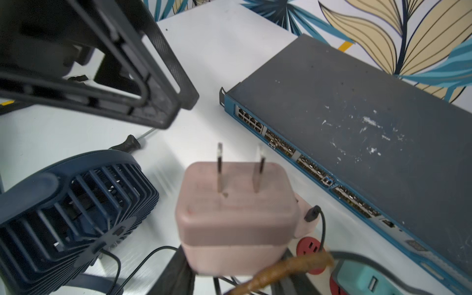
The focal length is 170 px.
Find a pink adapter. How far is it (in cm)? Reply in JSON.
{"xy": [241, 211], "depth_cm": 5.2}
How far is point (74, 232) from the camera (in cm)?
12.3
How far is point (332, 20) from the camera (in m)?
0.433
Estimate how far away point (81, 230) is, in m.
0.131
